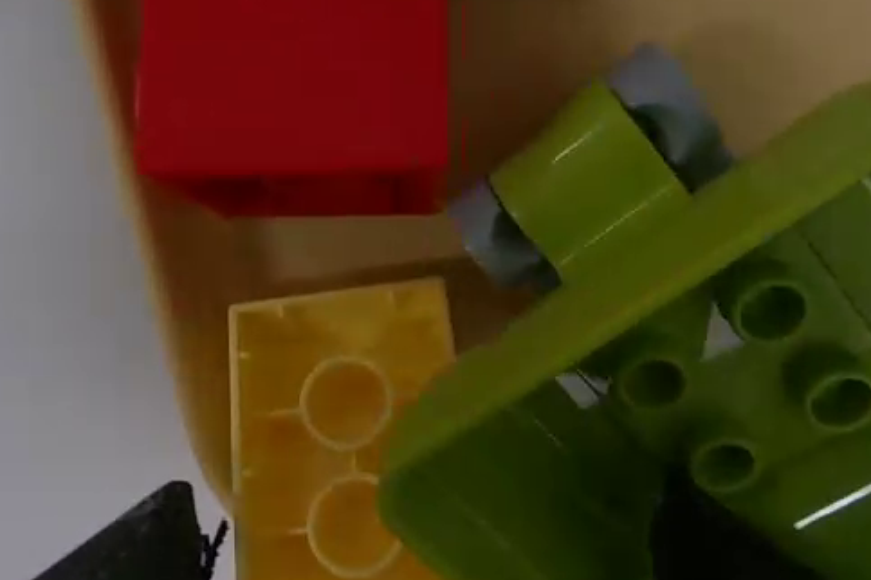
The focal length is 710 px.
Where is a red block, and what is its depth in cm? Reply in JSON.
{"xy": [293, 44], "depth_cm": 7.2}
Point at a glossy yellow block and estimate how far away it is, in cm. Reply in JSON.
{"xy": [329, 364], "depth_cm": 9.9}
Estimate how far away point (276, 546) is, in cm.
9.4
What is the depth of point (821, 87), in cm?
9.9
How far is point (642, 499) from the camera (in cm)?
9.1
